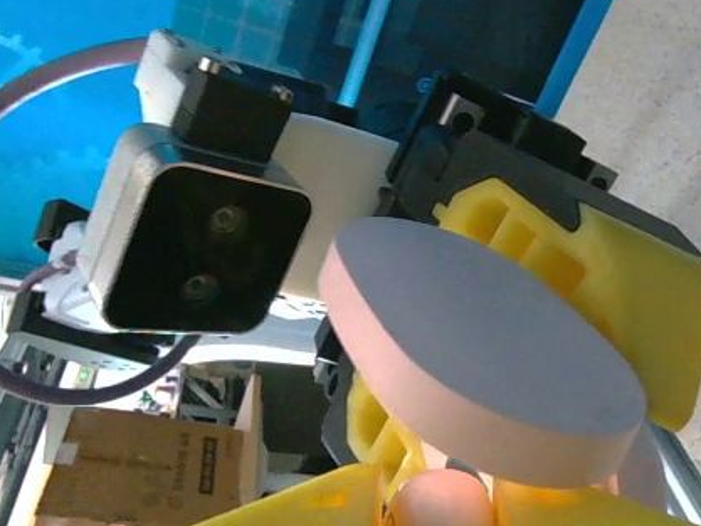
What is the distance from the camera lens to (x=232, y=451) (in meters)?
2.072

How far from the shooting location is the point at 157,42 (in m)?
0.167

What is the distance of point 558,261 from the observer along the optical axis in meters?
0.119

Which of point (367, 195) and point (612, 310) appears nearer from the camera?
point (612, 310)

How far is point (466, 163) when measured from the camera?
0.141 meters

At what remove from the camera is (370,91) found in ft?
2.462

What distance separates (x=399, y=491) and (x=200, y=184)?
0.081 metres

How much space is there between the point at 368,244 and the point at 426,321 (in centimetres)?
2.1

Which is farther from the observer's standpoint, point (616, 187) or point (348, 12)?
point (348, 12)

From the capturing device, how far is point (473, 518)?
8.3 centimetres

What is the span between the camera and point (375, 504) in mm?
79

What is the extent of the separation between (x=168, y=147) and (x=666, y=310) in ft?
0.342

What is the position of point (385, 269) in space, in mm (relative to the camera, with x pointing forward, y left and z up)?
(96, -5, -1)

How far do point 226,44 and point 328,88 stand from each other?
4.62 inches

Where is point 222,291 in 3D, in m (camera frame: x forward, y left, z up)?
(0.159, 0.029, -0.007)

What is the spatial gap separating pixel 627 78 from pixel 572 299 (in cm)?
54.2

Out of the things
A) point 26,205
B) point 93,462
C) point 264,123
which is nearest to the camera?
point 264,123

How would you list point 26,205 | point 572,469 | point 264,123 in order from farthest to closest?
point 26,205 → point 264,123 → point 572,469

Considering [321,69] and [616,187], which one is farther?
[321,69]

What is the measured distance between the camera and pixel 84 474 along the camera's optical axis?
1841mm

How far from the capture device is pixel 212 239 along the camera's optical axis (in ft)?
0.493

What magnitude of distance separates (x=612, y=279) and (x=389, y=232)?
39 mm

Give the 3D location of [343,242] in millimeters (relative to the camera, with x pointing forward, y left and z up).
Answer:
(102, 1, 3)
